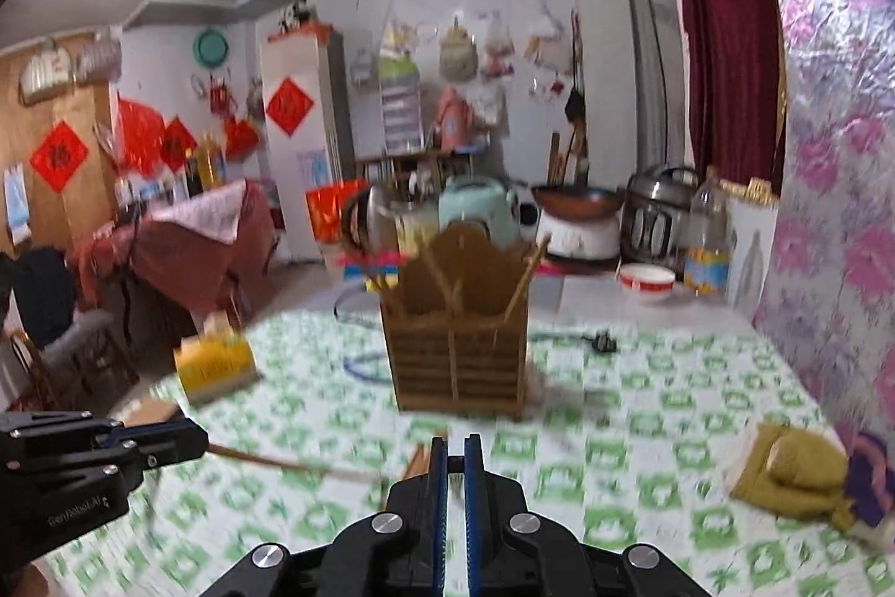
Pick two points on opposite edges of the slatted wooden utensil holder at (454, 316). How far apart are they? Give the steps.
Physical span ≈ 20.1 cm
Edge pixels: (439, 410), (466, 225)
Span in pixels = sqrt((466 - 439)^2 + (410 - 225)^2) = 187 px
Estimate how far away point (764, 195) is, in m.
0.498
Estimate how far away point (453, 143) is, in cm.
194.2
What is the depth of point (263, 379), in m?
0.501
